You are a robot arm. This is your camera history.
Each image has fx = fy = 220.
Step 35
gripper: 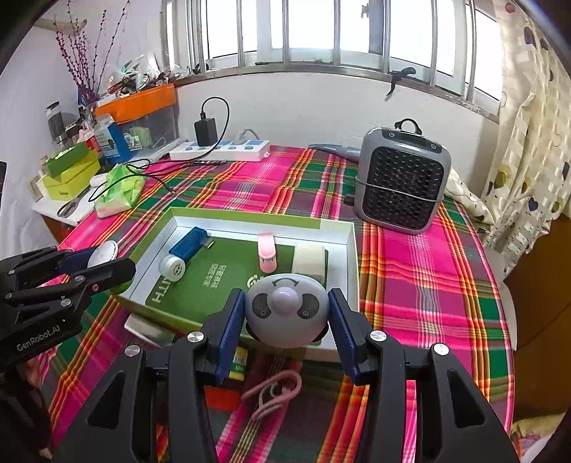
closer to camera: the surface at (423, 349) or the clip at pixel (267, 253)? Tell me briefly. Pretty sure it's the surface at (423, 349).
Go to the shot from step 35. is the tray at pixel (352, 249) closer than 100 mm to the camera No
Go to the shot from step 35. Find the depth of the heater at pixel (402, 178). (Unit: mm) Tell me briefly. That's 230 mm.
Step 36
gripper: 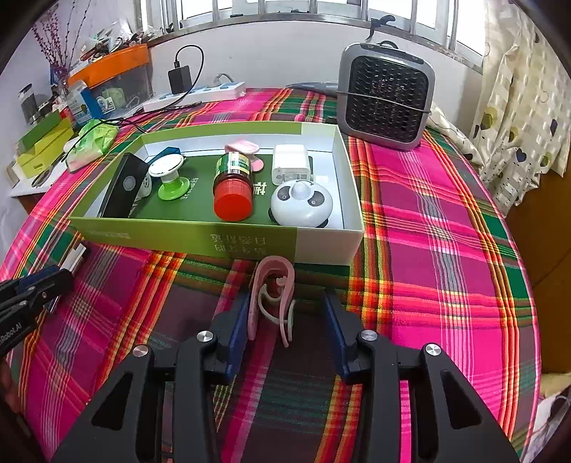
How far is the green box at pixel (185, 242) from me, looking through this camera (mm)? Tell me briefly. The green box at pixel (185, 242) sits about 133 mm away.
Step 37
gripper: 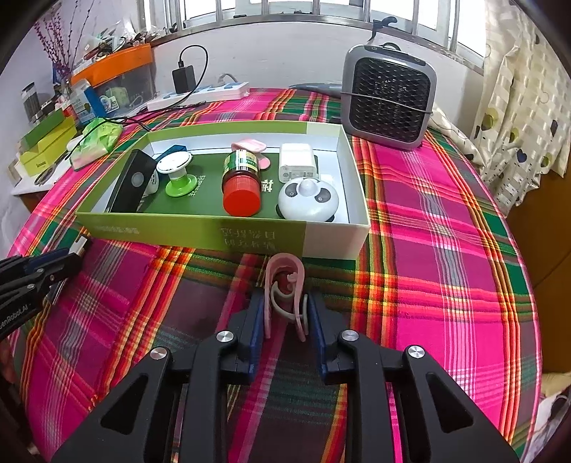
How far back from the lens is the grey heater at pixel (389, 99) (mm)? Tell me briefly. About 205 mm from the camera.
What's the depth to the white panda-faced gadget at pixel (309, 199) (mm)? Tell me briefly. It's about 154 mm away.
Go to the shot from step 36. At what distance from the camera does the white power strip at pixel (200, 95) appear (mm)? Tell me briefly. I'd estimate 379 mm.
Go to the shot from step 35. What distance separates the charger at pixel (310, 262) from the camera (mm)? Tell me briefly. Maybe 217 mm.
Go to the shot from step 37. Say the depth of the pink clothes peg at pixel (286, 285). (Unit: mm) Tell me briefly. Close to 121 mm.
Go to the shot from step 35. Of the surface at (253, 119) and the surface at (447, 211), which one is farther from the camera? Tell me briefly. That would be the surface at (253, 119).
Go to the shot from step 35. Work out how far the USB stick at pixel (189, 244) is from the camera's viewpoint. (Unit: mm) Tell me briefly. Maybe 244 mm.
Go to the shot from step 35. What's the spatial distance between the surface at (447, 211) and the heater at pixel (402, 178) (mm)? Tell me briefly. It comes to 191 mm.
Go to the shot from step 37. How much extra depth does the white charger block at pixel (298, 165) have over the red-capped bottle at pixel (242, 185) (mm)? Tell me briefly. It's 32 mm deeper.
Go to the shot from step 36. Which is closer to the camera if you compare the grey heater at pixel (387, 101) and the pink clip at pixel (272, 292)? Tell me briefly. Pretty sure it's the pink clip.
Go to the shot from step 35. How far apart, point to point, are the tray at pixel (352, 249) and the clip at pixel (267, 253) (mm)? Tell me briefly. Roughly 88 mm.
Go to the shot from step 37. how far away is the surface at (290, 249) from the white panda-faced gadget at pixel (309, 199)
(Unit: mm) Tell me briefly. roughly 40 mm
